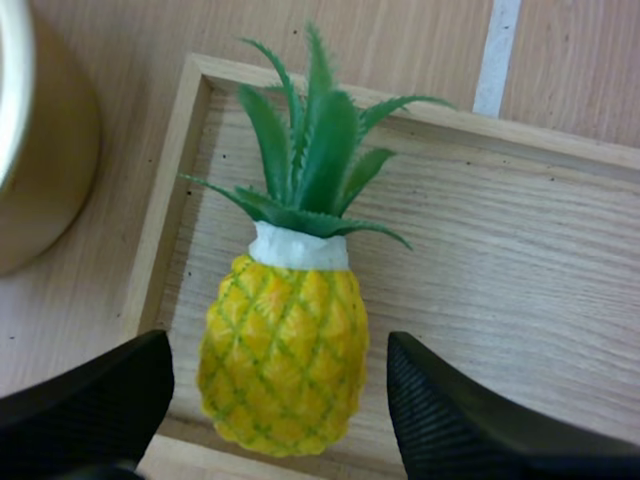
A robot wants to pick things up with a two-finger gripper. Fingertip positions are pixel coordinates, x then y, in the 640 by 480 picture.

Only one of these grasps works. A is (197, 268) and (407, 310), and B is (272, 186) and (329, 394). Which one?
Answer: A

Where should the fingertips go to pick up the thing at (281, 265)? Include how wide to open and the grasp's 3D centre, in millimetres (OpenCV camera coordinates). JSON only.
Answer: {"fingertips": [[199, 224], [395, 271]], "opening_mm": 73, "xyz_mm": [-10, 1, 140]}

